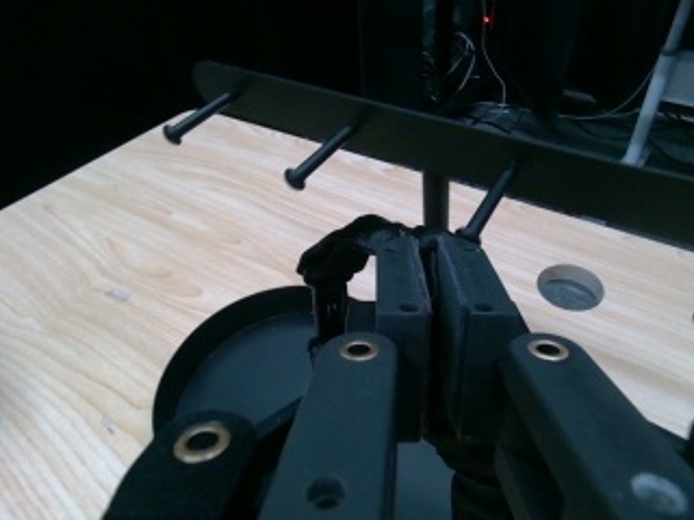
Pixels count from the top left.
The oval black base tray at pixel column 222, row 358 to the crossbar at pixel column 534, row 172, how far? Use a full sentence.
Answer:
The actual distance between the oval black base tray at pixel column 222, row 358 and the crossbar at pixel column 534, row 172 is close to 26.1 cm.
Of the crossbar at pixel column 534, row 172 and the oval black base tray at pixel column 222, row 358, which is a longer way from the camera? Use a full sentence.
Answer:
As for the crossbar at pixel column 534, row 172 and the oval black base tray at pixel column 222, row 358, the farther away is the oval black base tray.
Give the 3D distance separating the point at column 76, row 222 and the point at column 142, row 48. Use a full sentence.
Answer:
The distance from the point at column 76, row 222 to the point at column 142, row 48 is 95.6 cm.
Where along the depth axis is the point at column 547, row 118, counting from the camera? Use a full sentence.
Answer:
The estimated depth of the point at column 547, row 118 from the camera is 152.1 cm.
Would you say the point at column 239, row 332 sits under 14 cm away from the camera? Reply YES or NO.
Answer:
NO.
